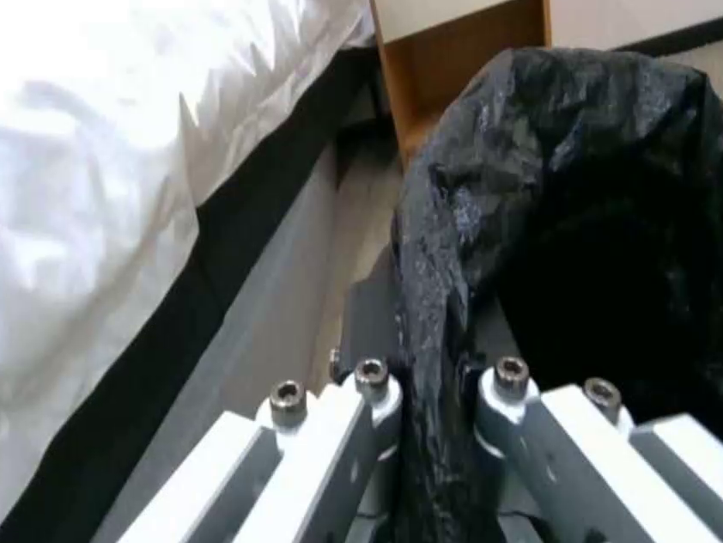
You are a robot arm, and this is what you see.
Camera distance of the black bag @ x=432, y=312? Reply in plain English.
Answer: About 10 cm from the camera.
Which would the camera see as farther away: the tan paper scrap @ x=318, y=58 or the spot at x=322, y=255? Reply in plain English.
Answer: This photo doesn't show any tan paper scrap.
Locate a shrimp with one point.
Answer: There isn't a shrimp in this view.
